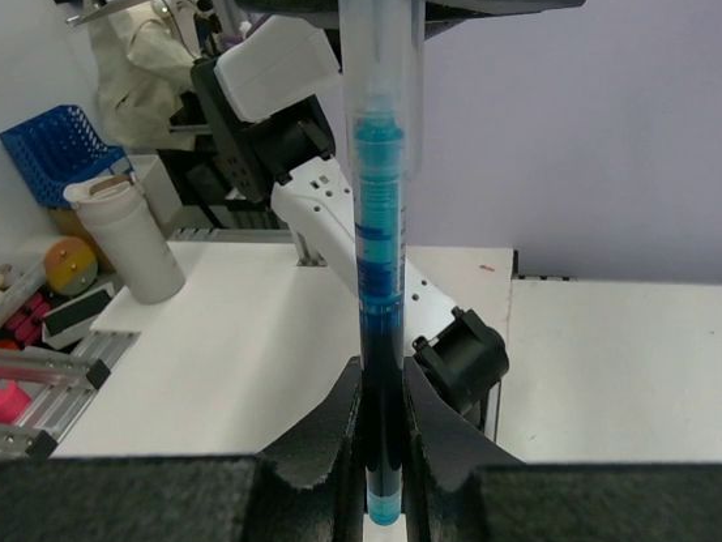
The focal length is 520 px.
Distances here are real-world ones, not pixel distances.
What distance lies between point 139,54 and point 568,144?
1.130m

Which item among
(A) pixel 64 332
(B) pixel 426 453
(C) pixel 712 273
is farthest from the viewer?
(A) pixel 64 332

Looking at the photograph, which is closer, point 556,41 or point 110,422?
point 556,41

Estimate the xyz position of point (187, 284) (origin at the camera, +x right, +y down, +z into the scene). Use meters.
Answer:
(-0.268, 0.021, 0.810)

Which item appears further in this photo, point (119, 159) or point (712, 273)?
point (119, 159)

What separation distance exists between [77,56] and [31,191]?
0.653 m

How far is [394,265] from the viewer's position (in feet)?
0.323

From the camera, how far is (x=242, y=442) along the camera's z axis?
1.862 ft

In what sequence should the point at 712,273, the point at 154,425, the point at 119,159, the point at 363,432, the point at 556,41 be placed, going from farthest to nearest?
the point at 119,159 → the point at 712,273 → the point at 154,425 → the point at 556,41 → the point at 363,432

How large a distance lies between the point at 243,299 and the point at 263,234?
16.2 cm

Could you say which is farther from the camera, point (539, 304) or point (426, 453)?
point (539, 304)

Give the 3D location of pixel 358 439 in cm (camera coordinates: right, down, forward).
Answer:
(-0.1, 3.5, 10.5)

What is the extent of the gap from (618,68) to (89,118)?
8.147 ft

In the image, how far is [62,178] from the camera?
217.5cm

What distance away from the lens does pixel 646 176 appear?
597mm

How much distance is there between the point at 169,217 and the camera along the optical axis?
2.554 m

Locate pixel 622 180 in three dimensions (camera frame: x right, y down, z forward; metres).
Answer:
(0.318, -0.110, 0.610)

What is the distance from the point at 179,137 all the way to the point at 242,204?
1.750 ft

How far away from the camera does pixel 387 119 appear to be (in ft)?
0.273

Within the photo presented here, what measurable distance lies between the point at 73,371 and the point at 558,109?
68.8cm

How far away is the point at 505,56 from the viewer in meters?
0.557

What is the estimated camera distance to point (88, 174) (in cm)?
218.0

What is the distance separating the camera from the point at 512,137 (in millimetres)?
614
